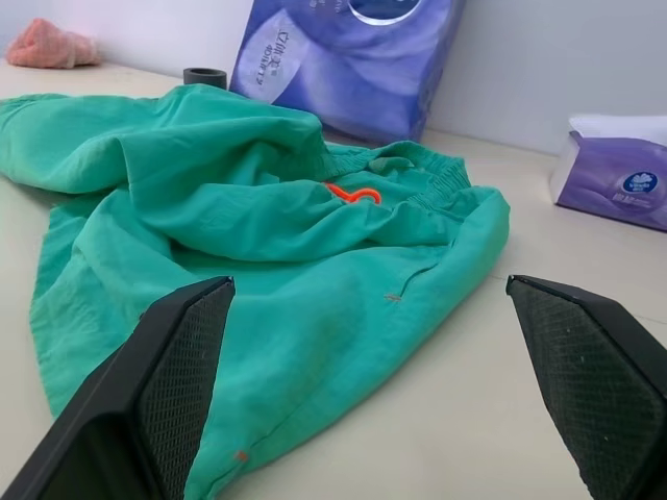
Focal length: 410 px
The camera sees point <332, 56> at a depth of 47.7 centimeters.
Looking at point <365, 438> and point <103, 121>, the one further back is point <103, 121>.
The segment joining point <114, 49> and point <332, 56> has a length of 48.4 centimeters.
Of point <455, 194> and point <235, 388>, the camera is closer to point <235, 388>.
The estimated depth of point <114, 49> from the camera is 72.7 centimeters.
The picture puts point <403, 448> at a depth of 15.1 centimeters.
